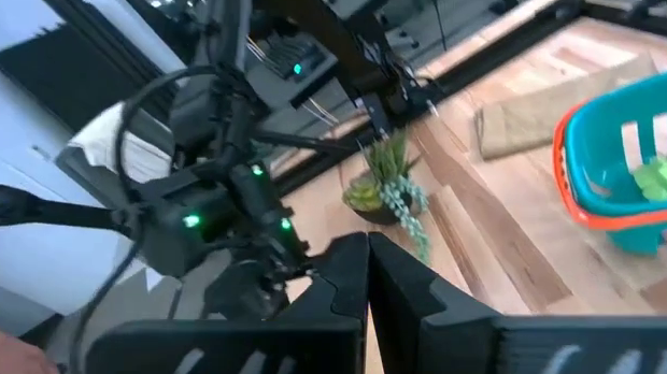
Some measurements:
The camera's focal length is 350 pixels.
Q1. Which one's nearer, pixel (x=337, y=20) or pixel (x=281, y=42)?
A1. Pixel (x=337, y=20).

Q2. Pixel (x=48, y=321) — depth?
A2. 352.9 centimetres.

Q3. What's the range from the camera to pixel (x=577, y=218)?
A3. 30.7 centimetres.

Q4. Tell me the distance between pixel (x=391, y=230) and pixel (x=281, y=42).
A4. 124.8 centimetres.

